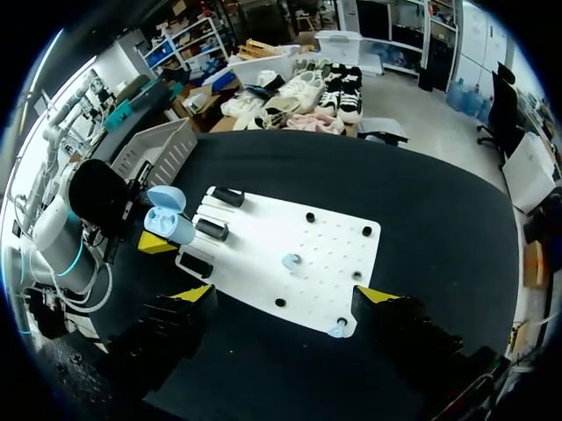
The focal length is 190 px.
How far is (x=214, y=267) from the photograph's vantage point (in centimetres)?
26.0

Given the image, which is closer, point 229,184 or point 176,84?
point 229,184

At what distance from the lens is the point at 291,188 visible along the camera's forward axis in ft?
0.978

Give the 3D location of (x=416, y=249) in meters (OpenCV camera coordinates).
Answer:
(0.188, 0.042, 0.214)

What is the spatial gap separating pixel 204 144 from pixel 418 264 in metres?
0.515

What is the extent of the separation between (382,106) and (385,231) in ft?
6.208

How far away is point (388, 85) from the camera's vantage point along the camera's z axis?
162.1 centimetres

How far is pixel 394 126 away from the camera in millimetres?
1230

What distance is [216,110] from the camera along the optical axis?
147.9 centimetres

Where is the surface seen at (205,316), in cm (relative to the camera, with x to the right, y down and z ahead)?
(-4.1, 5.0, 8.0)

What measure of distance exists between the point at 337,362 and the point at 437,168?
368 millimetres

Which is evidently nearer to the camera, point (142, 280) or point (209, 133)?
point (142, 280)

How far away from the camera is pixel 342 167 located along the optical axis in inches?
11.61

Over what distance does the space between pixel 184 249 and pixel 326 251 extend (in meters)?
0.233

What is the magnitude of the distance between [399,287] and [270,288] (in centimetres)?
17.4

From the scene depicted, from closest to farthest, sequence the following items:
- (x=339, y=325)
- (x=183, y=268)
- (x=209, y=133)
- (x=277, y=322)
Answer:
(x=339, y=325)
(x=277, y=322)
(x=183, y=268)
(x=209, y=133)

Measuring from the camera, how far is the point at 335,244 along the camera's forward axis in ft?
0.778

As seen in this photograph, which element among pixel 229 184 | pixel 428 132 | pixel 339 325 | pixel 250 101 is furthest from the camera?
pixel 428 132

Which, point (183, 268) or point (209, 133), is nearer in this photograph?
point (183, 268)

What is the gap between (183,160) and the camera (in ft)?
1.307

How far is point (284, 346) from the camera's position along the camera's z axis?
0.663 ft

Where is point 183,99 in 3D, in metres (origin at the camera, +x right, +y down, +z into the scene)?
(-1.209, -1.436, 1.608)

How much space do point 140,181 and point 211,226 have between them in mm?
124
